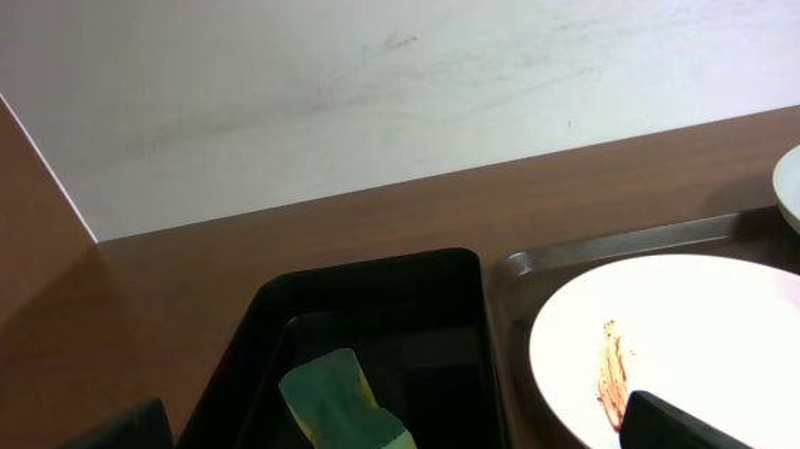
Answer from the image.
(1) If you want to line up with the sponge, is it a left or a right move?
Solution: left
(2) How far ahead along the tool axis is the sponge from the TCP?
Solution: 10.9cm
(3) In this image, how far are the gripper's fingertips from the black tray located at (392, 307)?
Solution: 29.9cm
(4) What's the sideways correction so the jaws line up with the white plate located at (736, 328)?
Solution: right by 21.4cm
(5) What is the distance between the camera and the white plate located at (736, 328)?
Solution: 29.0cm
